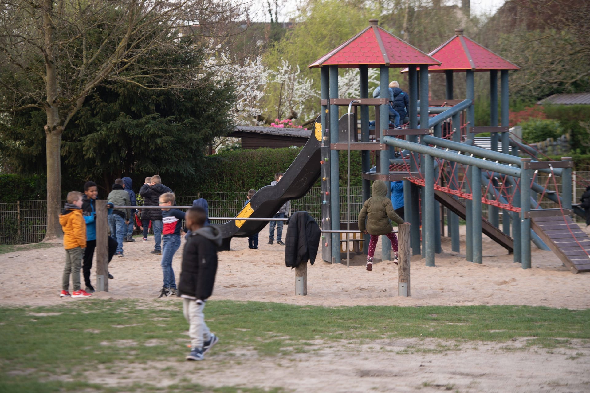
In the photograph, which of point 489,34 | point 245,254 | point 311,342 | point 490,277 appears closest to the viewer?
point 311,342

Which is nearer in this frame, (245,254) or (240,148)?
(245,254)

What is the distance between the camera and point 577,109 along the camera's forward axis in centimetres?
5053

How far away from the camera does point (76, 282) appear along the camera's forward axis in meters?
16.4

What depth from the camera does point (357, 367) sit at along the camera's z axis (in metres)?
10.1

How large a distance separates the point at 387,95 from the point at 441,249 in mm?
5136

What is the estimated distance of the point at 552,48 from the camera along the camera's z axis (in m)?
36.0

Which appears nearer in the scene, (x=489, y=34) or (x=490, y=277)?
(x=490, y=277)

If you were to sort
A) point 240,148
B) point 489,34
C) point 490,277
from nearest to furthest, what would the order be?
point 490,277 < point 240,148 < point 489,34

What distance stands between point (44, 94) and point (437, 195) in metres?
12.9

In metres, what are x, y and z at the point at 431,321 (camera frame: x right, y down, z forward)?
(1.57, 1.44, 13.79)

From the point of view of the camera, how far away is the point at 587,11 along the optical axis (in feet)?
116

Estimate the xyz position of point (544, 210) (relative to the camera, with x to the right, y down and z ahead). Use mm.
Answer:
(4497, 247, 21625)

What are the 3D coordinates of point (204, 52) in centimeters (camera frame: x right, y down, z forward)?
(-297, -474, 3931)

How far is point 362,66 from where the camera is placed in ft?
82.9

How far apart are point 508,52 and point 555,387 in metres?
35.2

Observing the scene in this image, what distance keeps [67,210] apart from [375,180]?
849cm

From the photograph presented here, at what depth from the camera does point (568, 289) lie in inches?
702

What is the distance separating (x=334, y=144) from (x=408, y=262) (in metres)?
7.02

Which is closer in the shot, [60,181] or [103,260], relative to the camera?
[103,260]

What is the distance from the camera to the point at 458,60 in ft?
90.2

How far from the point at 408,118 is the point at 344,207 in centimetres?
1187

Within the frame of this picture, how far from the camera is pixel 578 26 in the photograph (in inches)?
1385
